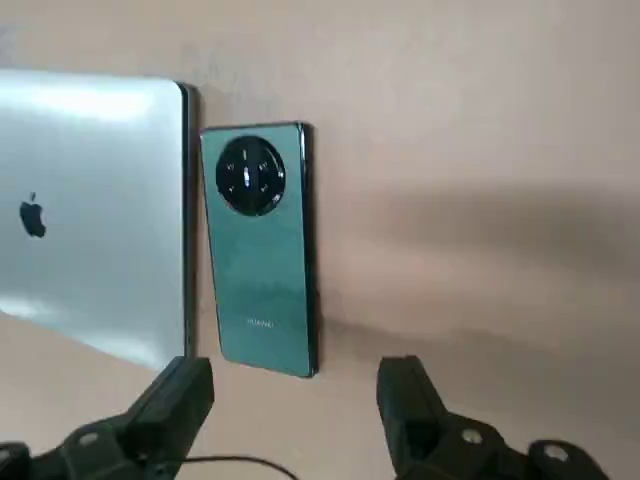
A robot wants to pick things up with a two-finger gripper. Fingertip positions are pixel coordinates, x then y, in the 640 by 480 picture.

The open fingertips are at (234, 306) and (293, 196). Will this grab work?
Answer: No

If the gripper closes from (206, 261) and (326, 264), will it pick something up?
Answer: Yes

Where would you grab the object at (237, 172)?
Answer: [[204, 251], [327, 259]]

